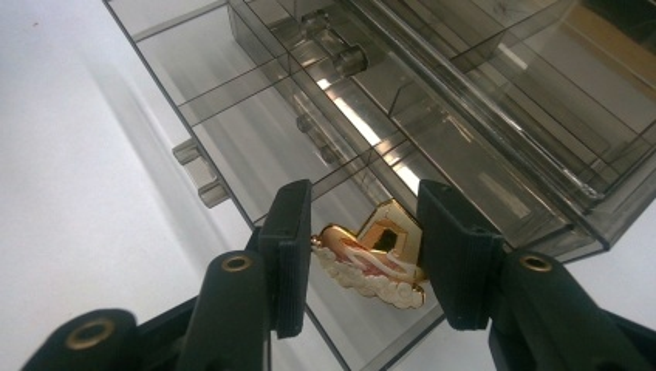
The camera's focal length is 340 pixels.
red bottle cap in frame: No
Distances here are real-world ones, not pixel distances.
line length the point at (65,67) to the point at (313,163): 7.2 inches
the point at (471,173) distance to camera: 4.8 inches
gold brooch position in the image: (379,257)
